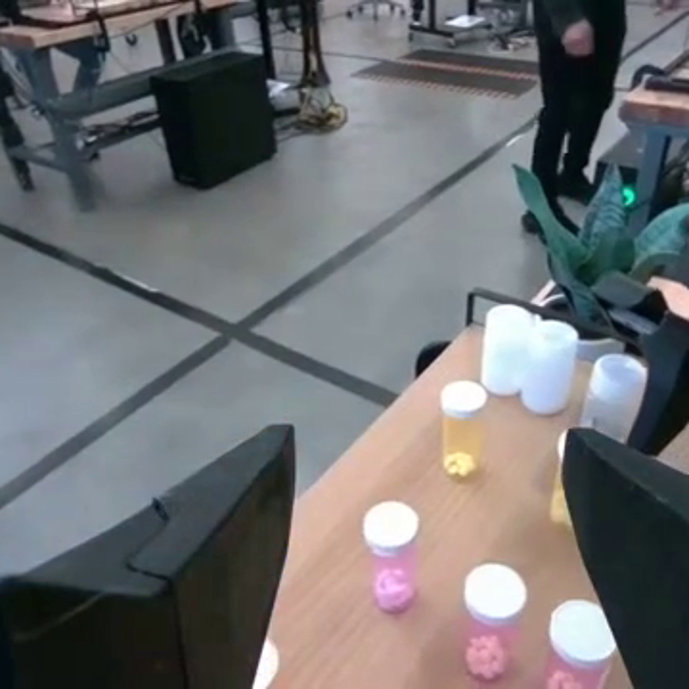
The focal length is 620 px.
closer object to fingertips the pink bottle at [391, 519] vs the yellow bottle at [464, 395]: The pink bottle
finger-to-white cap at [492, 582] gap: 185 mm
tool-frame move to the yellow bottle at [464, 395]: Right: 36 mm; down: 97 mm; forward: 243 mm
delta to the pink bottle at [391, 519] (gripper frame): Left: 8 mm; down: 124 mm; forward: 157 mm
